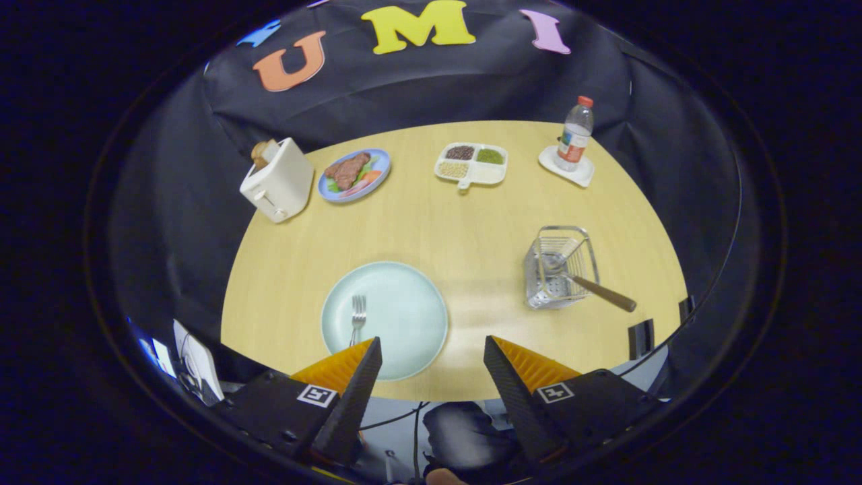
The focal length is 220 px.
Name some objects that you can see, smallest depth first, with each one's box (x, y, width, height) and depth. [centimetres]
plastic bottle: [554, 96, 39, 75], 29.9 cm
metal wire basket: [524, 226, 76, 83], 30.8 cm
silver fork: [350, 295, 16, 51], 31.1 cm
light blue plate: [321, 261, 127, 120], 31.2 cm
white toaster: [240, 137, 74, 86], 38.4 cm
white divided dish: [538, 145, 57, 43], 40.4 cm
white divided dish: [434, 142, 74, 49], 44.1 cm
cooked meat: [333, 152, 37, 39], 48.2 cm
blue oval plate: [317, 149, 74, 54], 51.4 cm

